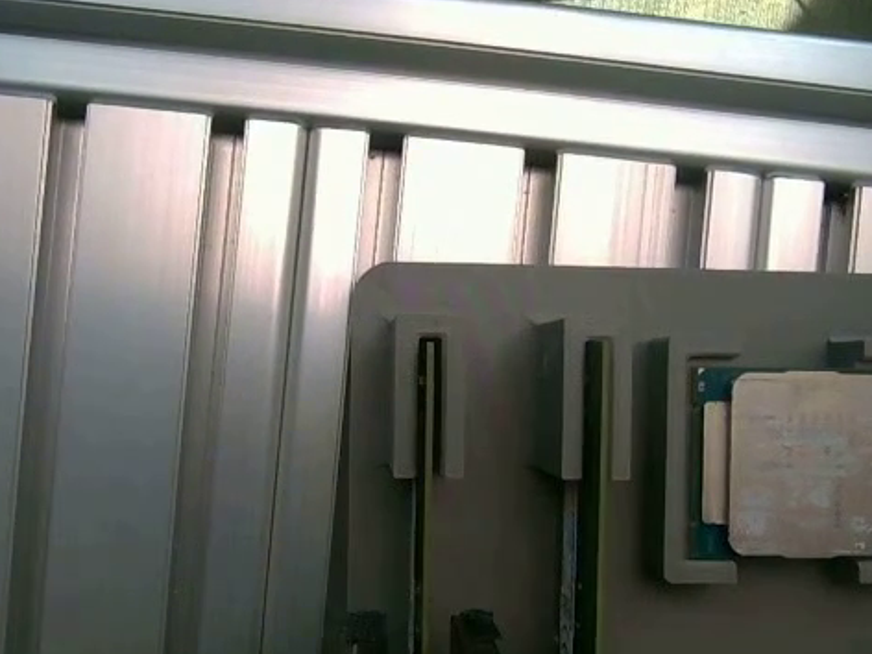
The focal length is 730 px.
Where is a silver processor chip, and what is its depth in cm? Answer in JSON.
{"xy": [797, 470], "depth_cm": 16.8}
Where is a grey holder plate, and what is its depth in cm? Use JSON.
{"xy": [505, 536], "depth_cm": 17.8}
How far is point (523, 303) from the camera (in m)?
0.179
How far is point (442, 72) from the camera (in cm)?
18.7
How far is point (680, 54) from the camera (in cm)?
18.7
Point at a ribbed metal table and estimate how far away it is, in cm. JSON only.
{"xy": [61, 392], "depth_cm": 18.2}
